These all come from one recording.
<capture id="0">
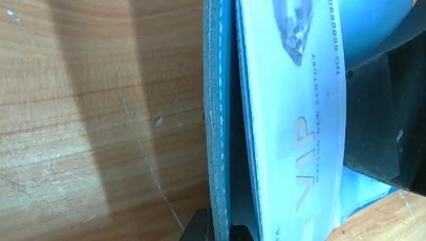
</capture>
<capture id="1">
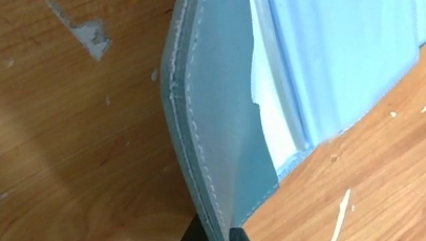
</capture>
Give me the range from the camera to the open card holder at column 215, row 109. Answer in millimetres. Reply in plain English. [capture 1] Approximately 115 millimeters.
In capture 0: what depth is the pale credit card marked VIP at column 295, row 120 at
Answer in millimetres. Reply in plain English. About 118 millimeters from the camera.
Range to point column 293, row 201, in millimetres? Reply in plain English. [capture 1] The camera is 177 millimeters from point column 293, row 201.
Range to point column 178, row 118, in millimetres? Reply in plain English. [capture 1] Estimated at 100 millimeters.
